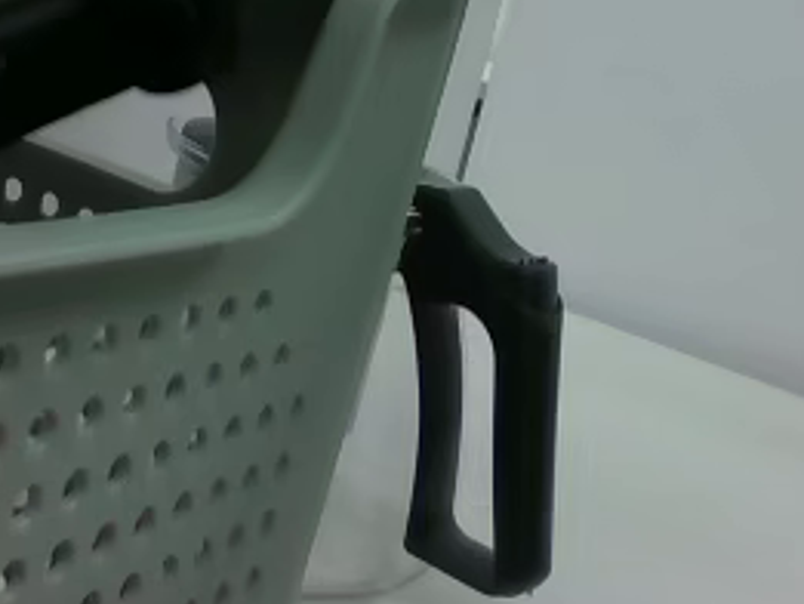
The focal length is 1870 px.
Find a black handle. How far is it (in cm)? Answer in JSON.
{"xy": [457, 260], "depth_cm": 49.2}
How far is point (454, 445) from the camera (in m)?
0.509
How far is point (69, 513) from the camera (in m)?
0.244
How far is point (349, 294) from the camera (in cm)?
30.3
